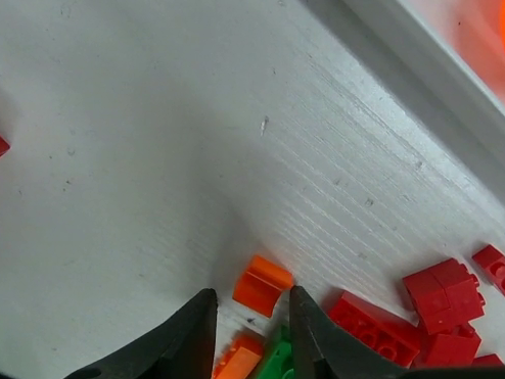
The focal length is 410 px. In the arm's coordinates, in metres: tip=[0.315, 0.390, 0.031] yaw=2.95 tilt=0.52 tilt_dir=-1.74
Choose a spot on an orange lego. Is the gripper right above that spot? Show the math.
Orange lego: at (263, 282)
Where the gripper would land: (252, 296)
Gap right in the image ≈ 0.004 m
Gap up in the image ≈ 0.006 m
Image right, in the arm's axes = (cos(yaw), sin(yaw)) = (cos(2.95), sin(2.95)) = (-0.982, 0.190)
Image up, in the arm's axes = (-sin(yaw), cos(yaw)) = (-0.190, -0.982)
Move = gap right * image right + gap up * image up = 0.004 * (-0.982, 0.190) + 0.006 * (-0.190, -0.982) = (-0.005, -0.005) m
Target = tip + move = (0.315, 0.390) + (-0.005, -0.005) = (0.310, 0.385) m
Length of the move = sqrt((-0.005)^2 + (-0.005)^2) = 0.007 m
Lined up (within 0.02 m)? 0.007 < 0.02, so yes
